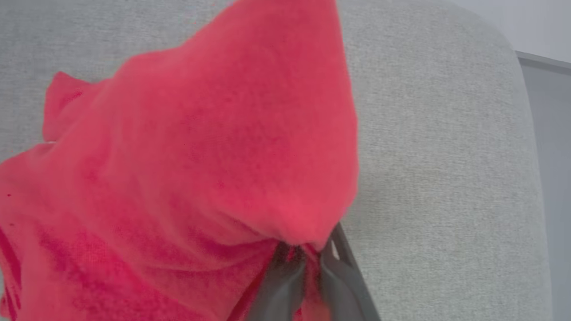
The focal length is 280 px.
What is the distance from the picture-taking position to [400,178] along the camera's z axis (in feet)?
0.761

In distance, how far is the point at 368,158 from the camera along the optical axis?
0.766 feet

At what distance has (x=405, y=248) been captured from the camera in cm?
21.6

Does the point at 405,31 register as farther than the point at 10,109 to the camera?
Yes

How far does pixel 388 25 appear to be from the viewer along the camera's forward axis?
0.927 ft

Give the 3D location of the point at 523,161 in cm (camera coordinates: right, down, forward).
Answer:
(23.2, 0.1, 25.5)

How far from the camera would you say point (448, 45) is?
288mm

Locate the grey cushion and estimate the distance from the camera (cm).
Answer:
(443, 170), 24.0 cm

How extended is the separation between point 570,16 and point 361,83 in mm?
667

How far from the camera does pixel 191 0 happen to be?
10.35 inches

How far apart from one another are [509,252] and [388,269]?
0.116m

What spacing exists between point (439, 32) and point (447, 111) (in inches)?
3.76

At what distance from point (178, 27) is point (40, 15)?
0.112m

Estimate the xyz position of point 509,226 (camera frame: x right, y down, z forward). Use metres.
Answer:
(0.200, 0.058, 0.231)

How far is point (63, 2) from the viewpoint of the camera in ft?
0.817

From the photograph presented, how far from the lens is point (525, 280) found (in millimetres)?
219

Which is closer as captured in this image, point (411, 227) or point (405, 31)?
point (411, 227)

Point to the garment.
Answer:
[169, 186]
